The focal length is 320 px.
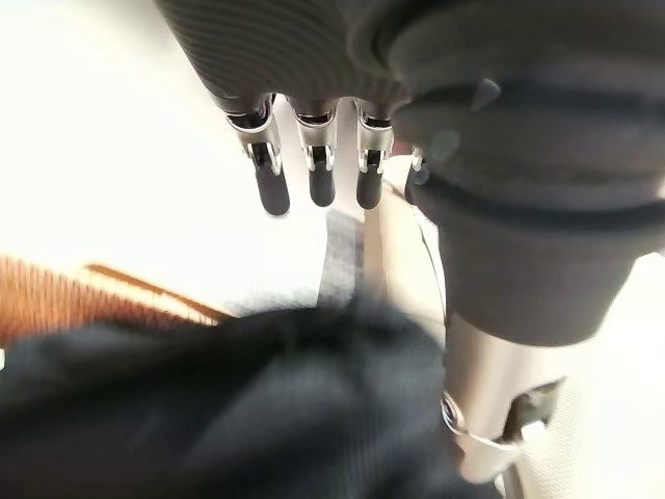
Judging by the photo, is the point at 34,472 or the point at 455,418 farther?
the point at 34,472

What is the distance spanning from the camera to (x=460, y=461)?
0.099 meters

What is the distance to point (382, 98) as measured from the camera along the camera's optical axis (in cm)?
8.3

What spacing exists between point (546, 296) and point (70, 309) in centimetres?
30.8

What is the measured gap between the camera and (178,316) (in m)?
0.264

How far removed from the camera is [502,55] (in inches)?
1.82

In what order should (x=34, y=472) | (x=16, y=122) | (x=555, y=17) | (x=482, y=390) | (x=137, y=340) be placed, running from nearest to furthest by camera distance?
(x=555, y=17) → (x=482, y=390) → (x=34, y=472) → (x=137, y=340) → (x=16, y=122)

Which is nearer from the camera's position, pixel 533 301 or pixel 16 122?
pixel 533 301

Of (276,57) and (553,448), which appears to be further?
(553,448)

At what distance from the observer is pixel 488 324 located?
0.069 metres

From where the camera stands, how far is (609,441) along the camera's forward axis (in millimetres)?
253

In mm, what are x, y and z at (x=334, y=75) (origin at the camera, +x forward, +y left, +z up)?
(77, 2, 45)

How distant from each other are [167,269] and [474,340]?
1.960 ft

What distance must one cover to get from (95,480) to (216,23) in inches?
7.62

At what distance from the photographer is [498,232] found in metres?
0.056

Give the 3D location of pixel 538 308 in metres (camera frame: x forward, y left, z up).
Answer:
(0.061, -0.037, -0.008)

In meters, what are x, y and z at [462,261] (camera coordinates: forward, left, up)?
(0.066, -0.025, 0.001)

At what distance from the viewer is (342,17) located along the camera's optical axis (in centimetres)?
5.9

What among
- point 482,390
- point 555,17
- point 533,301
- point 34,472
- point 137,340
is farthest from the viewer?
point 137,340

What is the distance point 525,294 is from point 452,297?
0.016m

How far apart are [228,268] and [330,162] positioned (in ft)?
1.713

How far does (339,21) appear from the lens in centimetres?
6.1

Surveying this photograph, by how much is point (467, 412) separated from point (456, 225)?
0.185 ft
